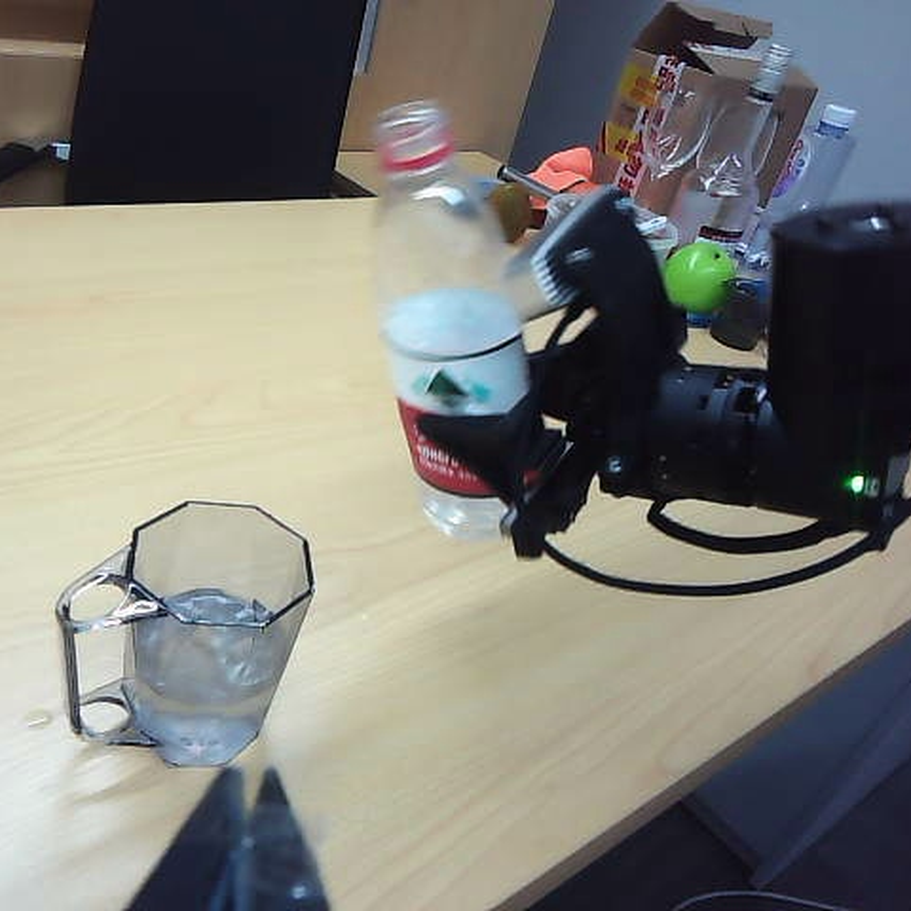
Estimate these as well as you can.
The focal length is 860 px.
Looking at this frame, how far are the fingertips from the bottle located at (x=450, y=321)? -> 30.7 cm
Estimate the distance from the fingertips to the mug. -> 31.8 cm
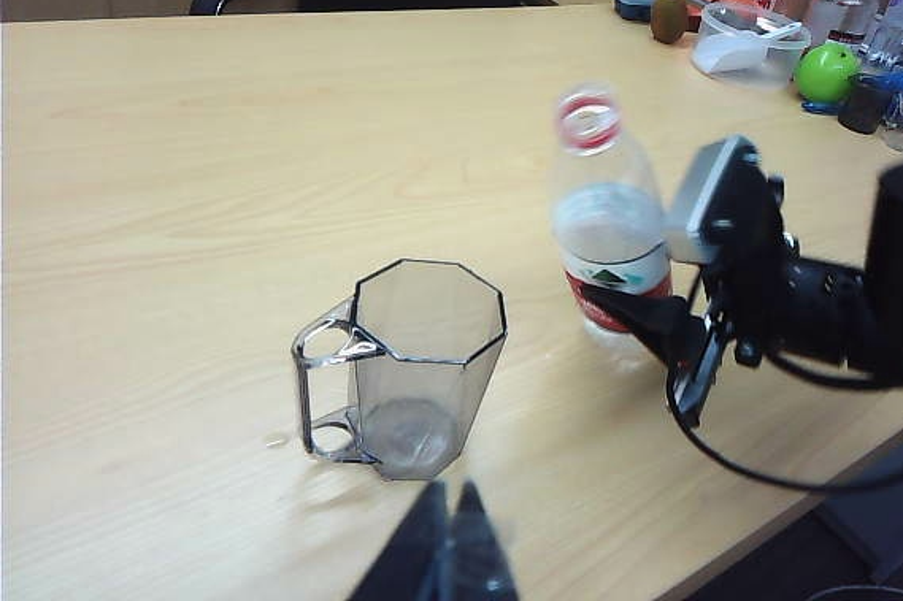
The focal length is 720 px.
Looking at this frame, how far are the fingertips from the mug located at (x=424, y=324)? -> 31.3 cm
